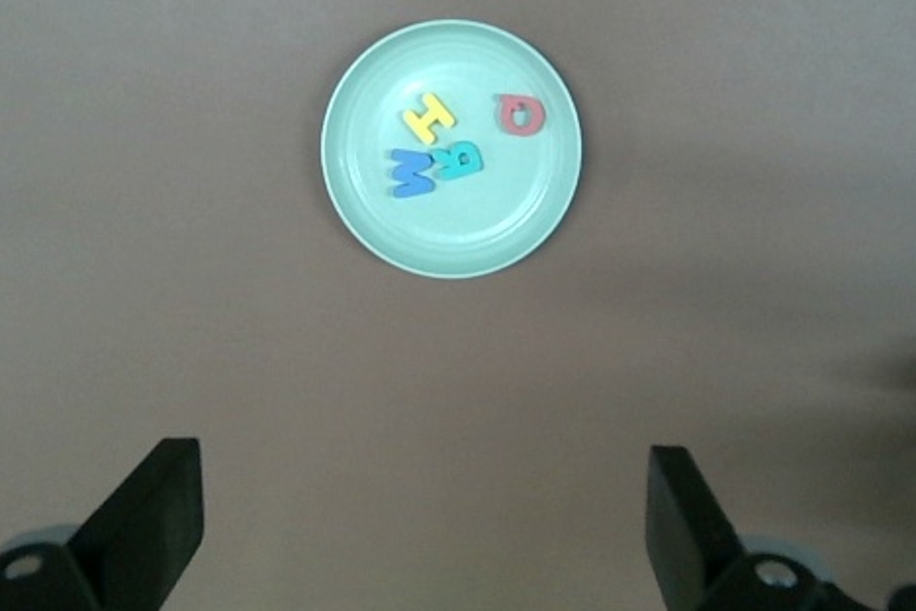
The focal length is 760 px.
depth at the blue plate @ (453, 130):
60.0 centimetres
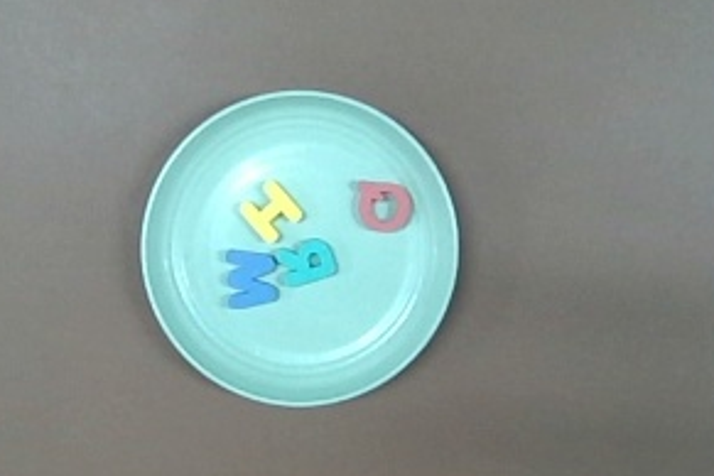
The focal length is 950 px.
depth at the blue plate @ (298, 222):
61.6 centimetres
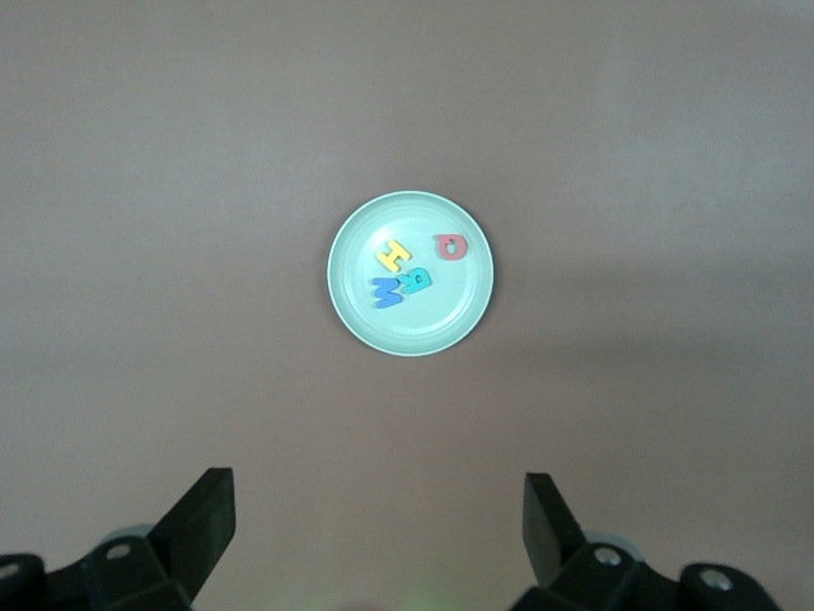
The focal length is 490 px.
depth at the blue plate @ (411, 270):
61.2 centimetres
